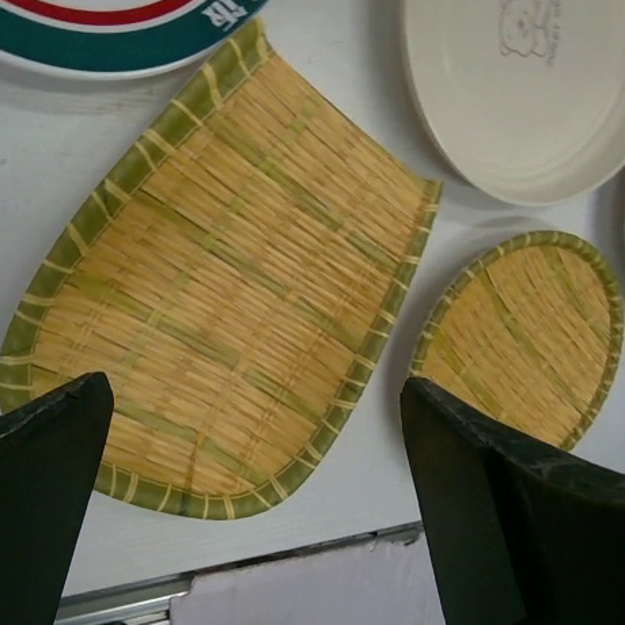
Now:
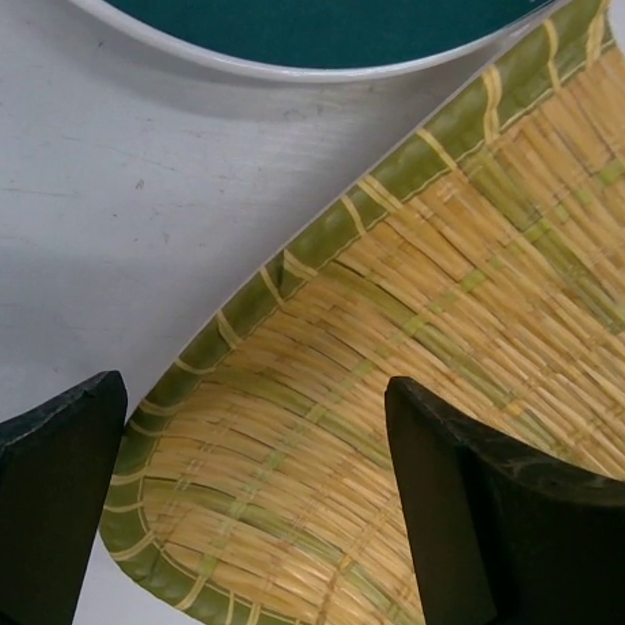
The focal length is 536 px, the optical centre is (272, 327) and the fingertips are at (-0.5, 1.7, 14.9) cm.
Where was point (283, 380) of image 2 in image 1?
[124, 290]
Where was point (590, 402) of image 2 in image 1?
[336, 283]
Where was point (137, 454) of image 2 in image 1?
[24, 338]
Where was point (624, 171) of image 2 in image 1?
[304, 124]
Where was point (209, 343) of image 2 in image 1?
[66, 247]
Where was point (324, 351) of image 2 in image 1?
[149, 265]
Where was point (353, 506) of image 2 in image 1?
[198, 393]
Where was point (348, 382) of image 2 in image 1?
[173, 291]
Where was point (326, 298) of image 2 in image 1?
[142, 220]
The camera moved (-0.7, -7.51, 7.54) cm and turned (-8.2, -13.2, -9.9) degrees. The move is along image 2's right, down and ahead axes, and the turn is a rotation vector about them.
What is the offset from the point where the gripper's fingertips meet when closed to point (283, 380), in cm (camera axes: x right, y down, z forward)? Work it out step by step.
In image 1: (124, 290)
Lens distortion: small
Without the rotation = (124, 290) rotated by (8.2, 13.2, 9.9) degrees = (264, 200)
Shift in y = 200 - 380 = -180 px
Pixels from centre = 200 - 327 = -127 px
Depth = (focal length * move down - pixels from centre * move ahead) / shift = (536 * (-7.51) - (-127) * 7.54) / (-180) = (-4025.36 - (-957.58)) / (-180) = -3067.78 / (-180) = 17.0 cm
Right of the camera = (x - centre x) * depth / focal length = (283 - 272) * 17.0 / 536 = 0.3 cm
Down from the camera = (y - centre y) * depth / focal length = (380 - 327) * 17.0 / 536 = 1.7 cm
From the fingertips = (right, down, depth) - fingertips = (0.3, 1.7, 17.0) - (-0.5, 1.7, 14.9) = (0.8, 0.0, 2.1) cm
Between the fingers? maybe
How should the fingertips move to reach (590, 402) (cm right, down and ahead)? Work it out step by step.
In image 1: (336, 283)
Lens distortion: small
Without the rotation = (336, 283) rotated by (8.2, 13.2, 9.9) degrees = (484, 223)
Shift in y = 223 - 402 = -179 px
Pixels from centre = 223 - 327 = -104 px
Depth = (focal length * move down - pixels from centre * move ahead) / shift = (536 * (-7.51) - (-104) * 7.54) / (-179) = (-4025.36 - (-784.16)) / (-179) = -3241.2 / (-179) = 18.1 cm
Right of the camera = (x - centre x) * depth / focal length = (590 - 272) * 18.1 / 536 = 10.7 cm
Down from the camera = (y - centre y) * depth / focal length = (402 - 327) * 18.1 / 536 = 2.5 cm
From the fingertips = (right, down, depth) - fingertips = (10.7, 2.5, 18.1) - (-0.5, 1.7, 14.9) = (11.2, 0.8, 3.2) cm
Between the fingers? no
